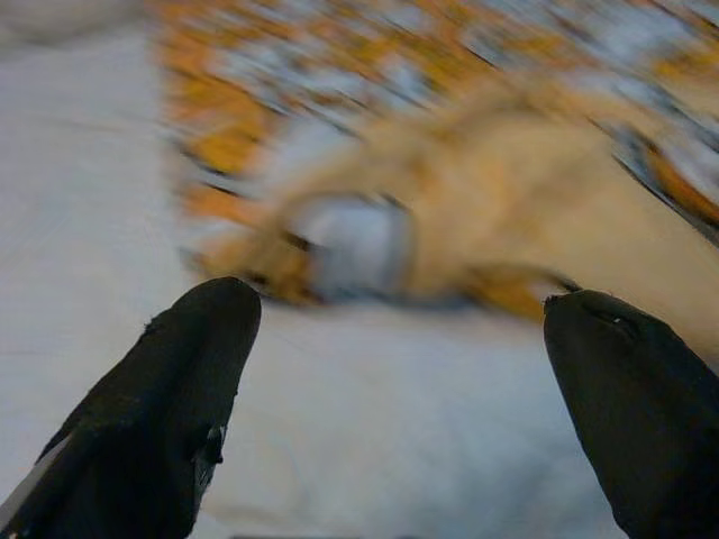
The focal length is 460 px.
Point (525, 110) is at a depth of 422 mm.
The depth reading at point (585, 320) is 87 mm.
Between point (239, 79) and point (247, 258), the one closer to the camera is point (247, 258).
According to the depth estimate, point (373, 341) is 315 mm from the camera.
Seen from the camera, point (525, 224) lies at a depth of 306 mm.
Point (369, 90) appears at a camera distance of 581 mm.
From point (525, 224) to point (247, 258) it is 190 mm.
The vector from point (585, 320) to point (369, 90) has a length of 549 mm.
